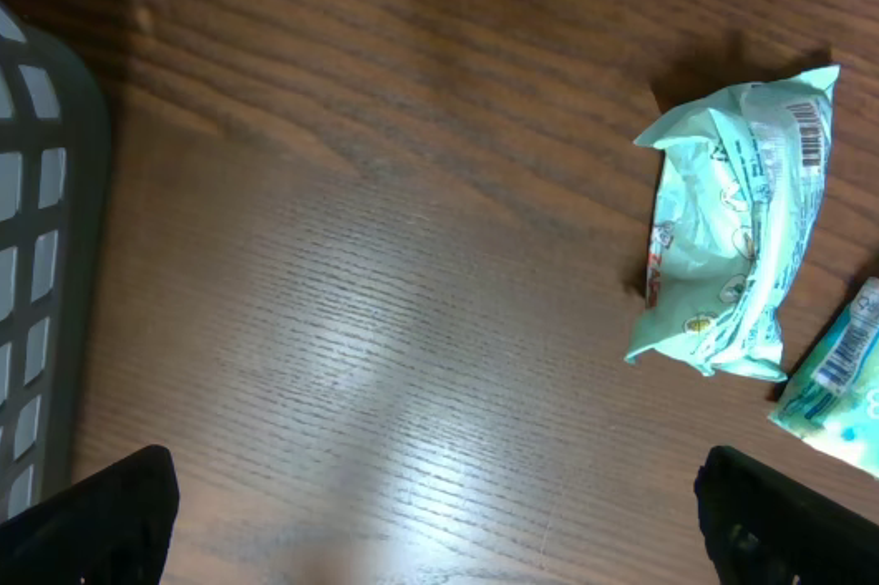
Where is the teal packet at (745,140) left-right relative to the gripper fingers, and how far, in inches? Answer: 4.2 in to the right
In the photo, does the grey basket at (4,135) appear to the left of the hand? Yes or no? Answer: Yes
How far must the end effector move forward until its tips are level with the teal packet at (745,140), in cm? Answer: Approx. 11.5 cm
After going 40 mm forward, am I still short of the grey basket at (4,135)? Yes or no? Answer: Yes
